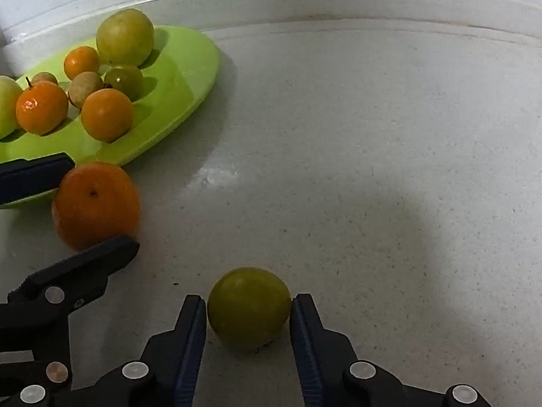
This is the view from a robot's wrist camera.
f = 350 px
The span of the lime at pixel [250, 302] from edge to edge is 2.7 centimeters.
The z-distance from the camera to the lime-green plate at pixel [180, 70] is 23.5 centimeters.
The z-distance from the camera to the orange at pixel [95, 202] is 13.3 centimeters.
